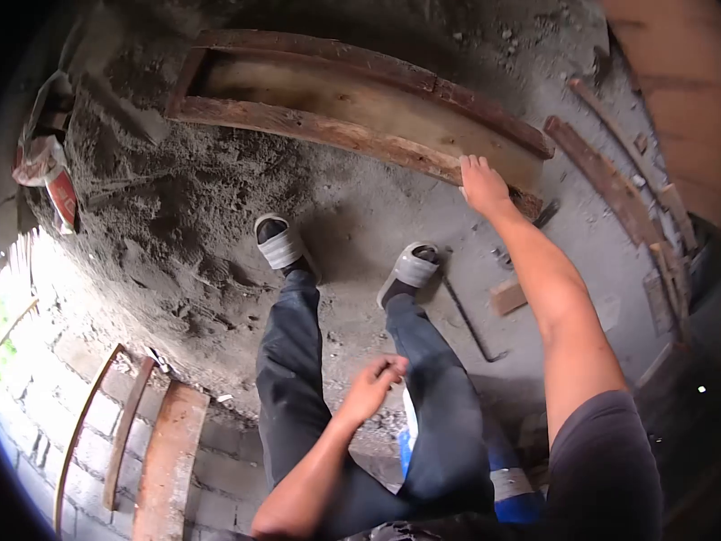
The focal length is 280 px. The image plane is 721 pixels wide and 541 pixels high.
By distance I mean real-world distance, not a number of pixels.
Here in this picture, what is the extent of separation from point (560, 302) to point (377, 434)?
1.329 metres

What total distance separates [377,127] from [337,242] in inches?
14.59

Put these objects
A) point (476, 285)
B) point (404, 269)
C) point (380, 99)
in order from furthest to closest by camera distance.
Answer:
1. point (476, 285)
2. point (404, 269)
3. point (380, 99)

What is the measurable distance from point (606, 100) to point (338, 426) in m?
1.247

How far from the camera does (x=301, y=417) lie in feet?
1.254

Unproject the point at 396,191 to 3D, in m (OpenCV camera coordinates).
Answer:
(0.098, -0.220, 0.750)

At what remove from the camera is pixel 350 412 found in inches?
14.03

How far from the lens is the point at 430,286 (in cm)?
87.8

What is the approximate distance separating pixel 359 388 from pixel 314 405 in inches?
4.21

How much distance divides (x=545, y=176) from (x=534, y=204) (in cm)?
33.5

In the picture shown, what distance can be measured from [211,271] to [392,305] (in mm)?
535

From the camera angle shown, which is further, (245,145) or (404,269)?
(404,269)

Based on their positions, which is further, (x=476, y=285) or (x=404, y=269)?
(x=476, y=285)

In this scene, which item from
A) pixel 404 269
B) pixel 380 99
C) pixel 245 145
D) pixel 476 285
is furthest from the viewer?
pixel 476 285

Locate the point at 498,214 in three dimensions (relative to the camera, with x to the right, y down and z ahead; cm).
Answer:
(22.2, -9.2, 40.4)

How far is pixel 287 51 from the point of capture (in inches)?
16.23

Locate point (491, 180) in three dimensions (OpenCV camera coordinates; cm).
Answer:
(23.4, -16.6, 44.3)

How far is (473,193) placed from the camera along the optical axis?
0.459 metres

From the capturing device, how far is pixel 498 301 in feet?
3.080

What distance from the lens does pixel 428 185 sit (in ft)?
2.446

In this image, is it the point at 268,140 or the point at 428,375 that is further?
the point at 268,140

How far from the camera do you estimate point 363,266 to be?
847mm

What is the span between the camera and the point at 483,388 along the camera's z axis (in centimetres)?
118.4
